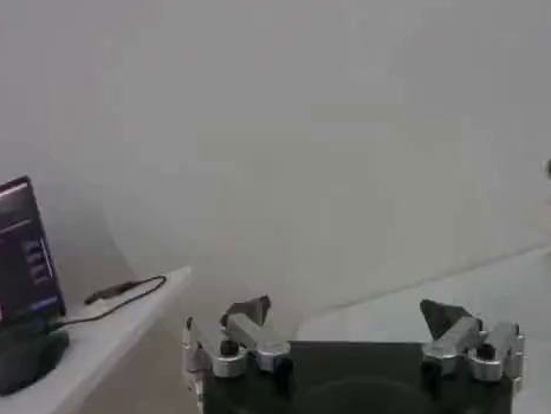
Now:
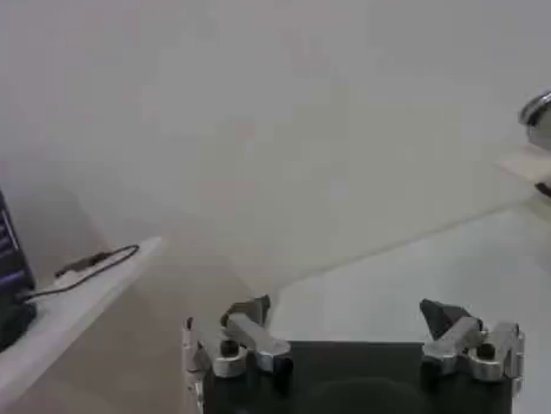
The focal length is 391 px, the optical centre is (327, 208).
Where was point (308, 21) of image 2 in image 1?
[338, 67]
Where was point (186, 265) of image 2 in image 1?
[209, 296]
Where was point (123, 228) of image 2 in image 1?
[150, 257]
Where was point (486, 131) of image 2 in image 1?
[511, 175]
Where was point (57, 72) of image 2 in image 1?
[100, 109]
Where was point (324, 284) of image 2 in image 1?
[345, 321]
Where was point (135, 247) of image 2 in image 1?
[163, 278]
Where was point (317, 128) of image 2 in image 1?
[343, 167]
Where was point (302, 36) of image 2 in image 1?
[332, 80]
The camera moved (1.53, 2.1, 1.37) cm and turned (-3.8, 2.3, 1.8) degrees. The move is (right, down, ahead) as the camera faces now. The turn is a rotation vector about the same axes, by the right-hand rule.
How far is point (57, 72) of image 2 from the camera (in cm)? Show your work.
In image 1: (100, 109)
Lens distortion: small
Corrected for the turn = (100, 109) rotated by (3.8, -2.3, -1.8) degrees = (70, 86)
Shift in y = 86 - 72 = 14 px
Pixels from centre = 86 - 208 = -122 px
Depth = (focal length × move down - pixels from centre × move ahead) / shift = (391 × 2.1 - (-122) × 1.37) / 14 = (821.1 - (-167.14)) / 14 = 988.24 / 14 = 70.6 cm
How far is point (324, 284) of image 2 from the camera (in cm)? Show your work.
In image 1: (345, 321)
Lens distortion: small
Corrected for the turn = (345, 321) rotated by (3.8, -2.3, -1.8) degrees = (332, 293)
Shift in y = 293 - 284 = 9 px, too small to triangulate
Depth ≈ 74.5 cm
